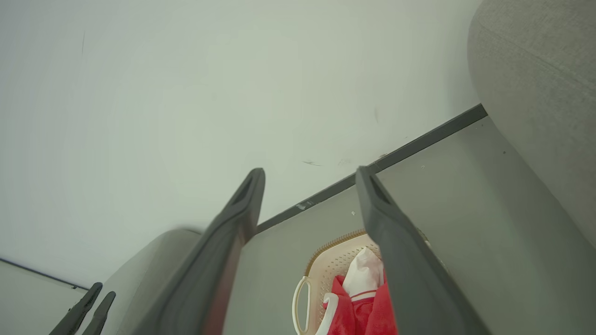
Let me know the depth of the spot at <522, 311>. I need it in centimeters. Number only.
34.7
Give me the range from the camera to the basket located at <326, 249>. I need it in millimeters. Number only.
528
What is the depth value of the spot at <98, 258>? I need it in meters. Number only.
1.347
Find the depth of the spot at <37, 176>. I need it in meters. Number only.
0.943
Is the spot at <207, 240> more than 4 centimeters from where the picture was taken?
yes
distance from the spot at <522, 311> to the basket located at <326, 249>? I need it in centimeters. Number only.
34.5
